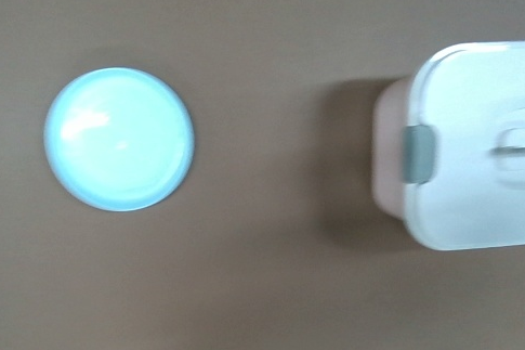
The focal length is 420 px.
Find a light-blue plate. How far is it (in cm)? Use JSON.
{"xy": [119, 139], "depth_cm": 56.5}
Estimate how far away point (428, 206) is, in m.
0.49
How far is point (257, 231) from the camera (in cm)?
63.0
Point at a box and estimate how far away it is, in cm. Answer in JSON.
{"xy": [485, 147], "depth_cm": 48.8}
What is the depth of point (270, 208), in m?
0.63
